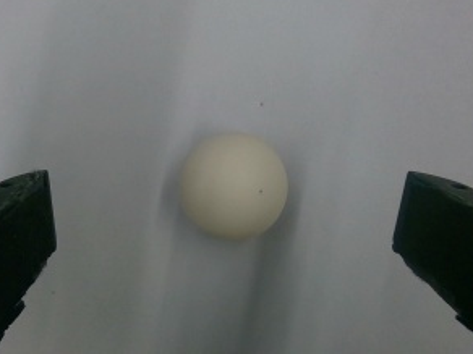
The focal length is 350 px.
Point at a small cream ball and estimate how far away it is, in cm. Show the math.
Pixel: (235, 186)
Opposite edges: (180, 186), (287, 186)
Apparent size = 287 - 180 = 107 px
Real size ~ 3.8 cm
Depth = focal length * real size / apparent size = 350 * 3.8 / 107 = 12.4 cm
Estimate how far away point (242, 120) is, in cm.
15.6
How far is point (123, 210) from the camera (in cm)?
16.2
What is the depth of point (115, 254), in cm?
16.2
